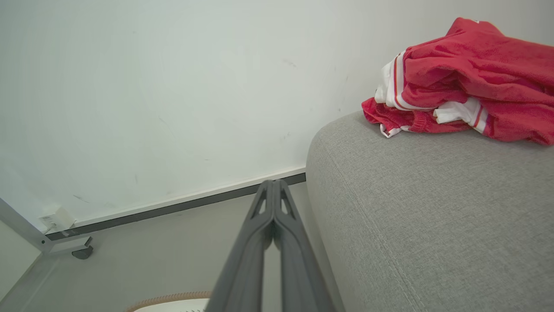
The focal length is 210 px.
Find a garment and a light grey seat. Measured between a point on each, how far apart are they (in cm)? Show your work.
Garment: pixel (466, 81), depth ≈ 23.7 cm
Light grey seat: pixel (433, 202), depth ≈ 22.5 cm
Offset across the image ≈ 14.7 cm
Depth offset = 23.7 - 22.5 = 1.2 cm
Distance = √(offset across the image² + depth offset²) = √(14.7² + 1.2²) = 14.7 cm
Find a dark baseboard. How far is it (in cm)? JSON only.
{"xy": [295, 179], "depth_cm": 83.3}
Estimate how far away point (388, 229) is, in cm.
23.5
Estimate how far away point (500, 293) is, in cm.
15.2
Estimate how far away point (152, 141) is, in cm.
70.7
